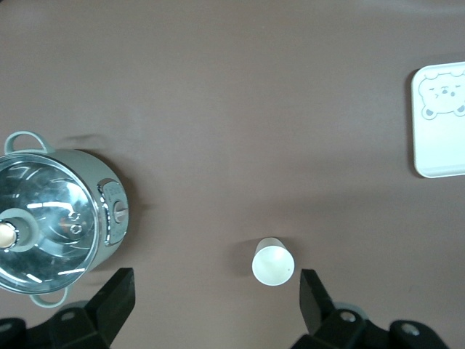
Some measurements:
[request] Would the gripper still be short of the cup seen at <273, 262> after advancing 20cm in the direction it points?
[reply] Yes.
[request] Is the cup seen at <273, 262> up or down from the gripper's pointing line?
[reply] Down.
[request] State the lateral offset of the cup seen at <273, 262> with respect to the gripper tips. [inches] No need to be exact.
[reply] Right 3in.
